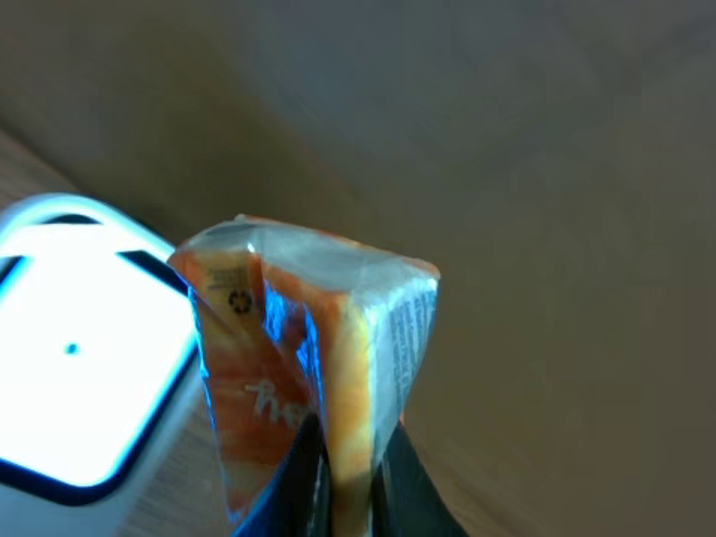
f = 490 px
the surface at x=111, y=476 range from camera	16.6cm
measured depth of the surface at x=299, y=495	6.4cm
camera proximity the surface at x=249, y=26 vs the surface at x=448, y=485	The surface at x=249, y=26
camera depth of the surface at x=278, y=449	10.4cm
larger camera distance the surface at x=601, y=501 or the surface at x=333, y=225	The surface at x=601, y=501
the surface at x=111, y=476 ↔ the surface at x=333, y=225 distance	14.3cm
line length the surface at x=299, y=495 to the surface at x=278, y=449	4.2cm
